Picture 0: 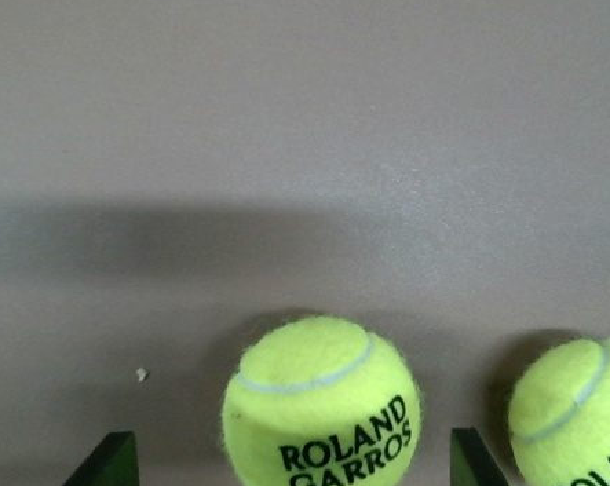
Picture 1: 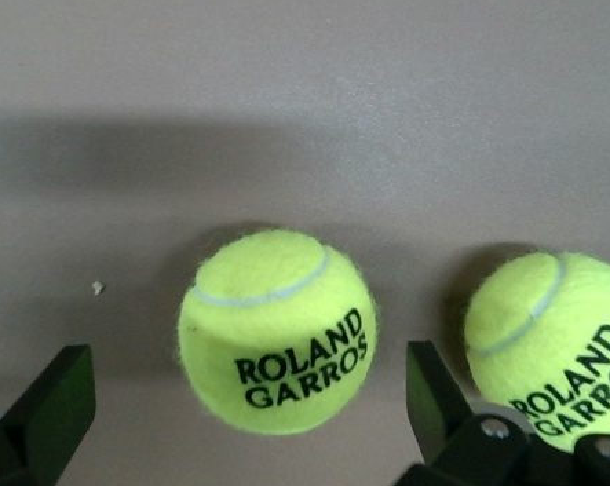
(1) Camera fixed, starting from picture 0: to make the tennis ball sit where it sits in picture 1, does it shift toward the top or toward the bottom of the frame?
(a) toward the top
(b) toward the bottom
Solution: (a)
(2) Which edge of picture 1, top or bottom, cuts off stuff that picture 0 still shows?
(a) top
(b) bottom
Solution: (a)
